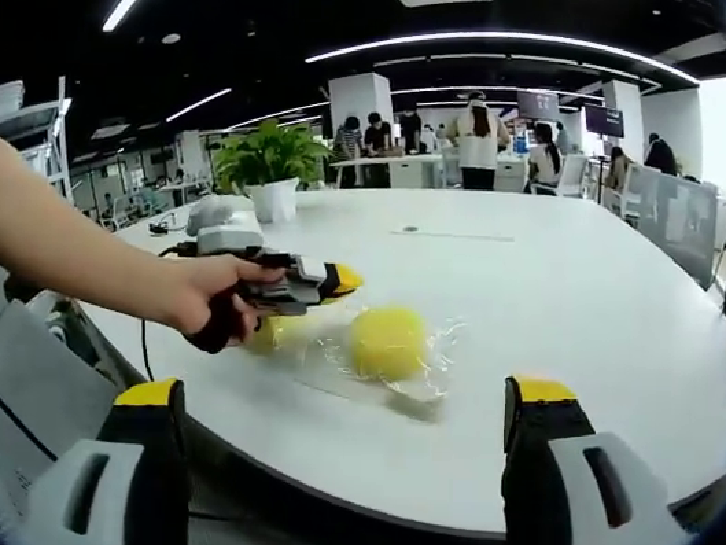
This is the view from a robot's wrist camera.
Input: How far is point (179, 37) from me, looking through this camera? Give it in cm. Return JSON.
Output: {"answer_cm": 189}
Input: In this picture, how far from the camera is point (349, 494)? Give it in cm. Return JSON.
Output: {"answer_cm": 16}
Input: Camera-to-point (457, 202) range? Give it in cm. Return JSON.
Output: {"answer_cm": 93}
